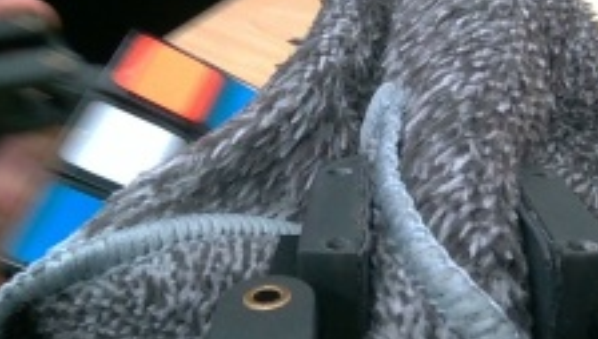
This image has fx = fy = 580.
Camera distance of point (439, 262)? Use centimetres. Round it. The camera is 7 cm from point (439, 262).
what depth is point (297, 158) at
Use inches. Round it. It's 4 in away.
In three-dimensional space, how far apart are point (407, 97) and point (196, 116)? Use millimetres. 50 mm or so.
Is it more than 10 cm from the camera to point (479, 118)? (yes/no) No.
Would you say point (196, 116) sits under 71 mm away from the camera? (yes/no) No.
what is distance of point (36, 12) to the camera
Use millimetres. 176 mm.
